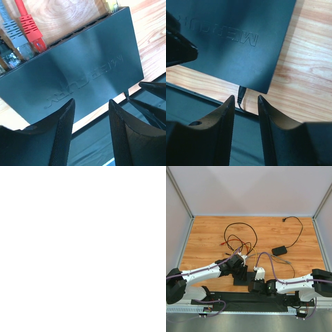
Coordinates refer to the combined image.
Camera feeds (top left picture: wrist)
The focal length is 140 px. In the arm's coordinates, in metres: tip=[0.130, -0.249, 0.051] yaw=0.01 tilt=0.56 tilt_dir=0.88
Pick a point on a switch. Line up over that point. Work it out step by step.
Switch: pixel (90, 69)
Spot straight below the gripper: (85, 94)
Offset right in the image ≈ 0.006 m
Offset up in the image ≈ 0.031 m
Image right, in the arm's axes = (cos(yaw), sin(yaw)) = (cos(0.01), sin(0.01)) = (1.000, 0.010)
Image up, in the arm's axes = (-sin(yaw), cos(yaw)) = (-0.010, 1.000)
Move = offset right · image right + offset up · image up = 0.006 · (1.000, 0.010) + 0.031 · (-0.010, 1.000) = (0.006, 0.031) m
Goal = tip + move = (0.130, -0.249) + (0.006, 0.031) = (0.136, -0.218) m
Distance to move = √(0.006² + 0.031²) = 0.032 m
Already lined up (within 0.02 m)? 0.032 ≥ 0.02, so no
